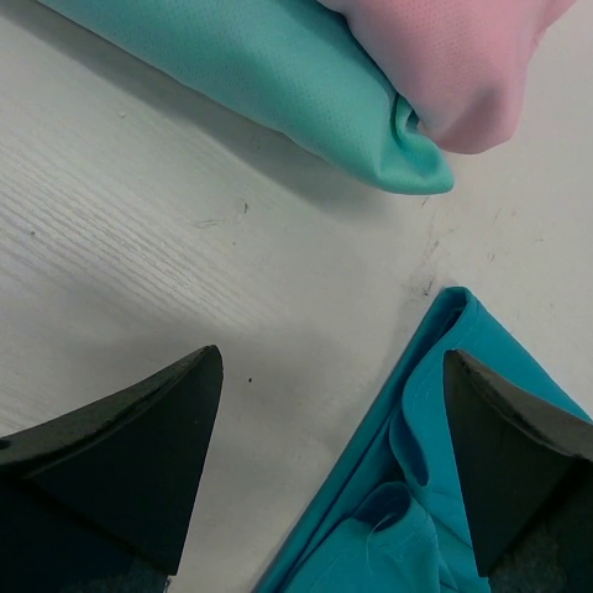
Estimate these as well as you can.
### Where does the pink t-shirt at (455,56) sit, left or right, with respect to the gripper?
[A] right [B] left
A

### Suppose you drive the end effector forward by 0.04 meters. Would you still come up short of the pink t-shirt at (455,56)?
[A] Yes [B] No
A

